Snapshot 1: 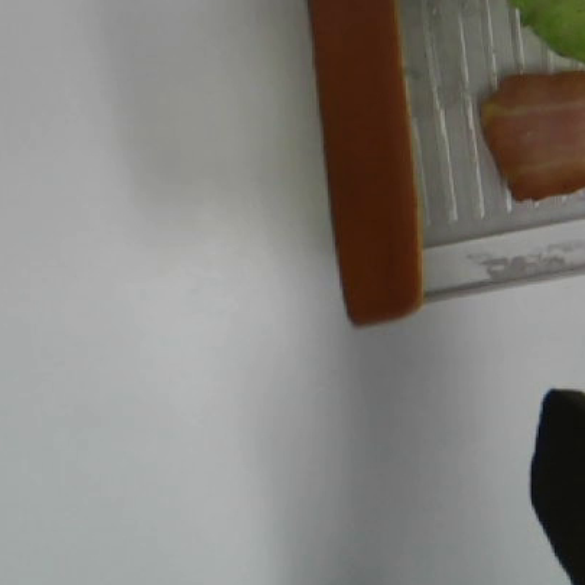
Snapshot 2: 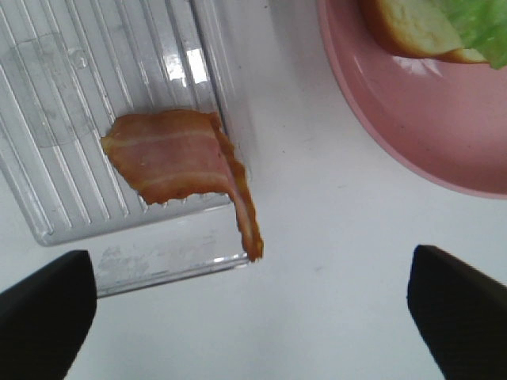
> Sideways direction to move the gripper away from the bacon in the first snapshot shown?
Left
